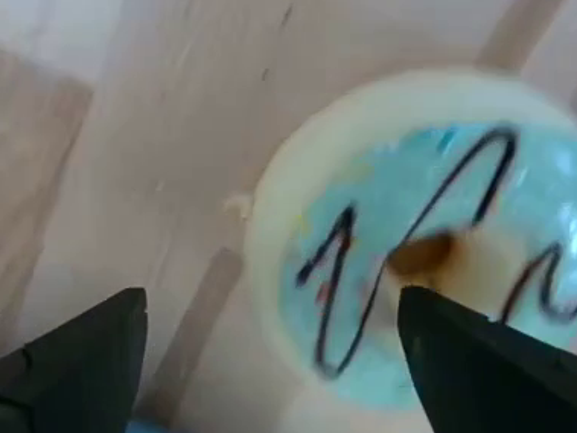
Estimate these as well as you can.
Question: Give me the depth of the point at column 192, row 354.
a) 8 cm b) 4 cm c) 15 cm d) 2 cm
Answer: c

Question: Please tell me the depth of the point at column 261, row 104 as seen from the camera.
a) 5 cm b) 52 cm c) 12 cm d) 25 cm
Answer: c

Question: What's the depth to the point at column 536, row 98?
a) 11 cm b) 6 cm
Answer: a

Question: The point at column 154, row 357 or the point at column 61, row 395, which one's closer?
a) the point at column 61, row 395 b) the point at column 154, row 357
Answer: a

Question: Please report the distance between the lens and the point at column 325, row 35.
a) 16 cm b) 8 cm c) 11 cm
Answer: c

Question: How far away does the point at column 500, row 54 sit from the point where this was shot?
a) 12 cm b) 7 cm c) 32 cm d) 19 cm
Answer: a

Question: How far from the point at column 154, row 357 is the point at column 261, row 104?
a) 13 cm b) 8 cm c) 5 cm
Answer: b

